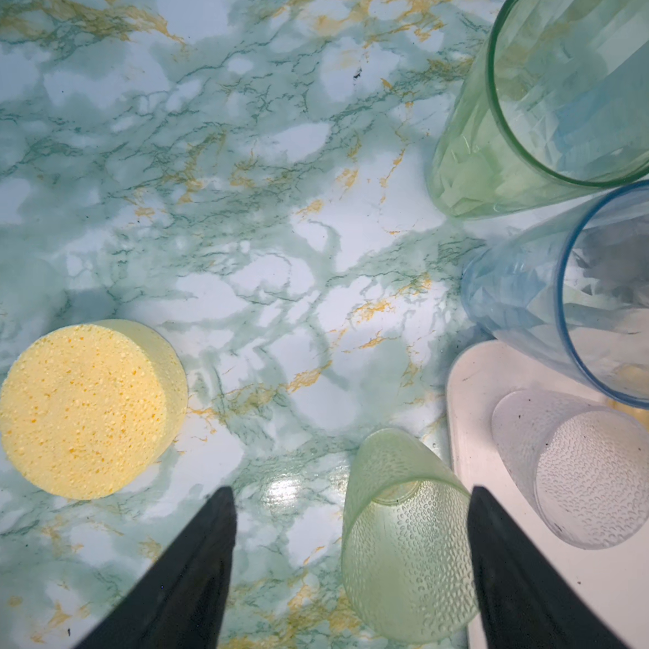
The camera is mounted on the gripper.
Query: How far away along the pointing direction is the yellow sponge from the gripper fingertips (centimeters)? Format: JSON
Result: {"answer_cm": 11.9}
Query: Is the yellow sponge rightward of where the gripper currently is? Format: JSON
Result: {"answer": false}
